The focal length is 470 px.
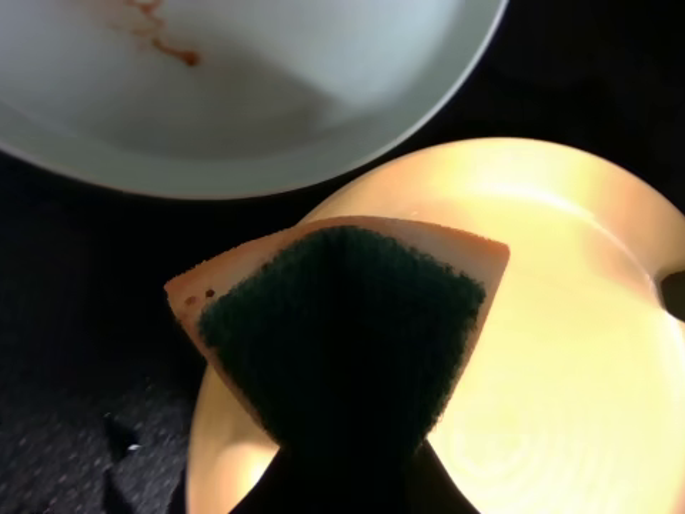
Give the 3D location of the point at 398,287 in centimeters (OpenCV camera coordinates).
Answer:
(0.9, 0.5, 7.4)

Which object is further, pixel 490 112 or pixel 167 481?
pixel 490 112

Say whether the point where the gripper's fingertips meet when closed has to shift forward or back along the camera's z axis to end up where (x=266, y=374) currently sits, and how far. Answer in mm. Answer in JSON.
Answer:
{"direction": "back", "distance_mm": 26}

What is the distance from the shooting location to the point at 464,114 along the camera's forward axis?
6.04 inches

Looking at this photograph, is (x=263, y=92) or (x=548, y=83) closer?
(x=263, y=92)

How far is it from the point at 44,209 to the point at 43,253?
0.48 inches

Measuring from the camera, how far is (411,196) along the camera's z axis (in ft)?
0.462

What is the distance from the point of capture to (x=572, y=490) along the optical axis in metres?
0.154

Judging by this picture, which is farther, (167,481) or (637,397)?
(637,397)

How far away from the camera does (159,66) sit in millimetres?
129

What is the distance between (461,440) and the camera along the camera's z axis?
149 mm

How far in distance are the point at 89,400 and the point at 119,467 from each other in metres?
0.021

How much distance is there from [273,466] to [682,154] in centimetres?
18.6

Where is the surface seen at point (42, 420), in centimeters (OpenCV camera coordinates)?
(-8.1, 4.4, 12.7)

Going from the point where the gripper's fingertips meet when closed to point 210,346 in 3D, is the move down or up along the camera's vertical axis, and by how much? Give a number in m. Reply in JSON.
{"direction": "up", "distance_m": 0.021}

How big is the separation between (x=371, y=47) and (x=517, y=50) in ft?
0.178

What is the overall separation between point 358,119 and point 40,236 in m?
0.095

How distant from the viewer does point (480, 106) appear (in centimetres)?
15.4

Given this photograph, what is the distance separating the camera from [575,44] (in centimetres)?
16.2

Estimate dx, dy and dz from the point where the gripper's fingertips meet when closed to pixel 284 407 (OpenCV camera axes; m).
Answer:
(-0.010, -0.012, -0.027)

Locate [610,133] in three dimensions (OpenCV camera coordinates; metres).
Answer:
(0.097, -0.045, 0.164)

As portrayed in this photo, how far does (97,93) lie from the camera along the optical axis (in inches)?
4.87

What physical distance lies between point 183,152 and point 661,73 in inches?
6.80

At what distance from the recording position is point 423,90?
0.136 meters

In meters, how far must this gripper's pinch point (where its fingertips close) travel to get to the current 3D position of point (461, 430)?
0.069
